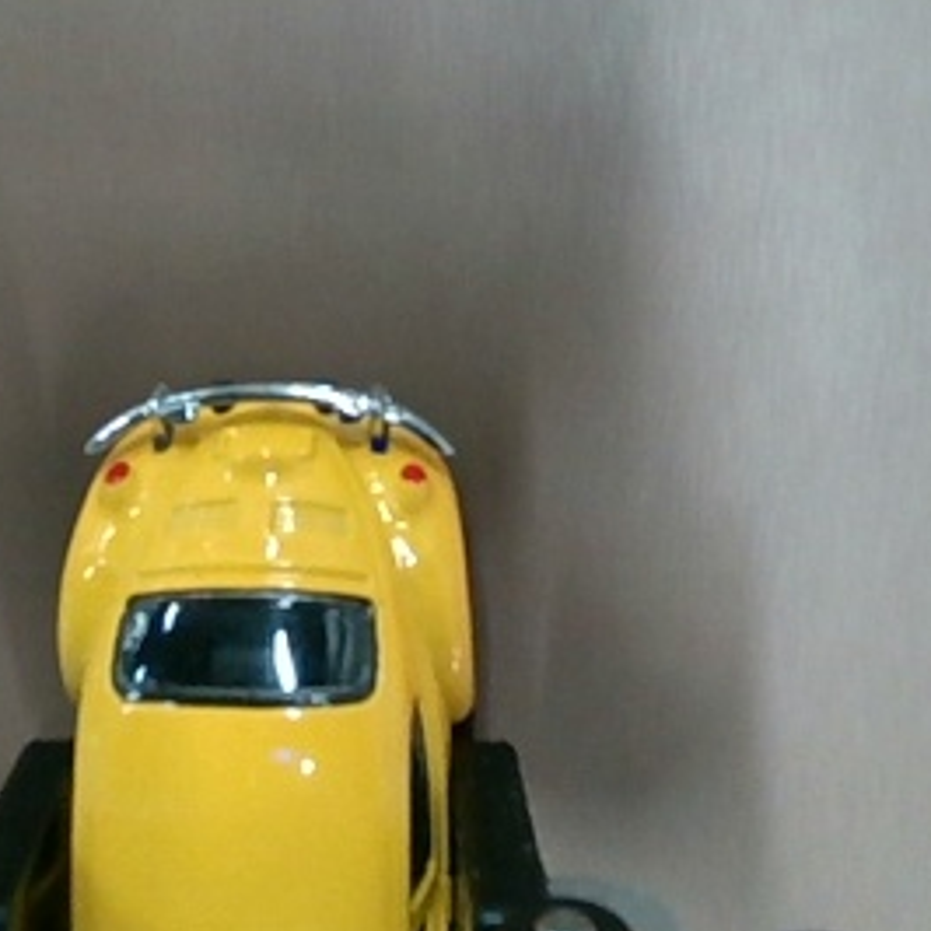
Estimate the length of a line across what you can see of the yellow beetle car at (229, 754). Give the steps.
Actual size ≈ 3.9 cm
Endpoints: (75, 754), (449, 754)
Size in pixels = 449 - 75 = 374 px
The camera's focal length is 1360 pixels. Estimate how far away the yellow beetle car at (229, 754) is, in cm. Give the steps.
Depth = focal length · actual size / size in pixels = 1360 · 3.9 / 374 = 14.2 cm
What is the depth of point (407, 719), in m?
0.138
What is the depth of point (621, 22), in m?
0.150
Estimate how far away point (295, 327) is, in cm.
15.6
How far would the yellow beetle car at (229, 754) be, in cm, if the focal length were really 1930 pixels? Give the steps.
Depth = focal length · actual size / size in pixels = 1930 · 3.9 / 374 = 20.1 cm
